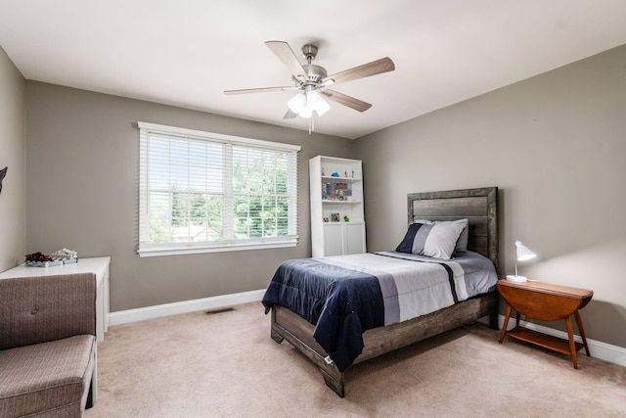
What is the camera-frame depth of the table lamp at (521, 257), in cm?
269.9
